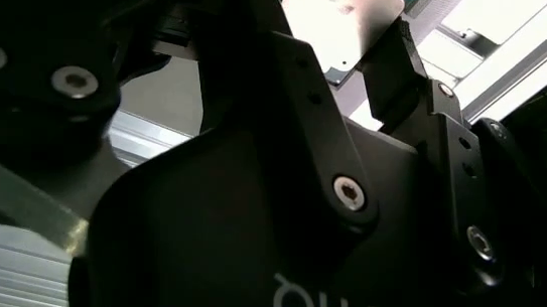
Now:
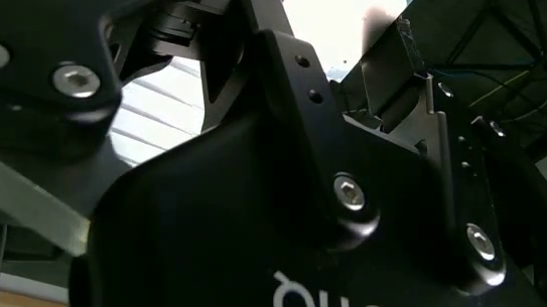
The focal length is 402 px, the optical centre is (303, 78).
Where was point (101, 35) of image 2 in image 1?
on the gripper
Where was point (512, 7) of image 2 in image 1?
out of view
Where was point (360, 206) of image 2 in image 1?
on the gripper
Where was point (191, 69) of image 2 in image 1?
hidden
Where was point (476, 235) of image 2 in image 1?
on the gripper
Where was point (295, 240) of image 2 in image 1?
on the gripper
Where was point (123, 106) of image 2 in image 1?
hidden
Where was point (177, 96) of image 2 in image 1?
hidden
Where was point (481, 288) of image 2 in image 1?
on the gripper
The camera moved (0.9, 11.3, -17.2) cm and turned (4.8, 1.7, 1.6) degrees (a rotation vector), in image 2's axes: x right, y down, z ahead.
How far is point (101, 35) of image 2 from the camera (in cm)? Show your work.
Match in image 1: it moves with the camera, so can't triangulate
Depth by eye: about 7.3 cm
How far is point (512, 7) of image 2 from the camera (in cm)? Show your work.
Match in image 1: out of view, so can't triangulate
Depth by eye: about 128.3 cm
